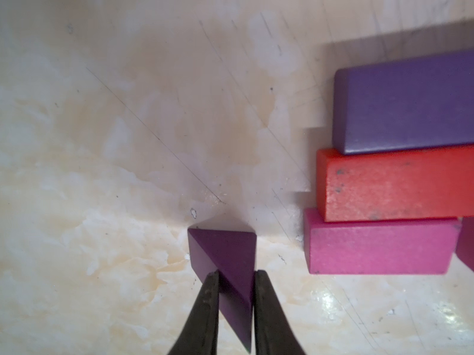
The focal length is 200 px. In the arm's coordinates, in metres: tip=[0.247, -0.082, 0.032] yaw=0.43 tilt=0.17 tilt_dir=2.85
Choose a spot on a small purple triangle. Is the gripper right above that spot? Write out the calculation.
Small purple triangle: at (224, 256)
Spot straight below the gripper: (232, 284)
Error right in the picture: about -0.005 m
Error up in the picture: about 0.009 m
Picture right, in the arm's axes = (cos(yaw), sin(yaw)) = (cos(0.43), sin(0.43)) = (0.909, 0.417)
Picture up, in the arm's axes = (-sin(yaw), cos(yaw)) = (-0.417, 0.909)
Move = error right * picture right + error up * picture up = -0.005 * (0.909, 0.417) + 0.009 * (-0.417, 0.909) = (-0.008, 0.006) m
Goal = tip + move = (0.247, -0.082) + (-0.008, 0.006) = (0.239, -0.076) m
Length of the move = sqrt((-0.008)^2 + 0.006^2) = 0.010 m
Lined up (within 0.02 m)? 0.010 < 0.02, so yes
